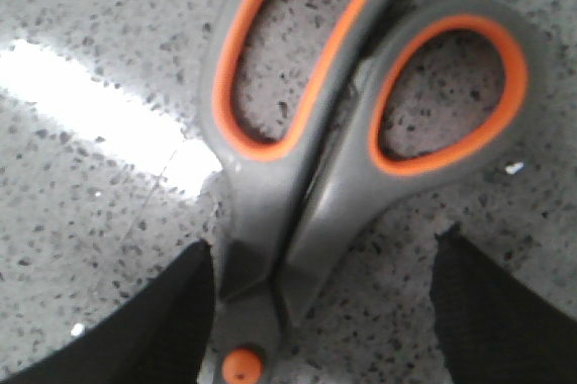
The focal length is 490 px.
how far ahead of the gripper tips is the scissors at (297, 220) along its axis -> 1 centimetre
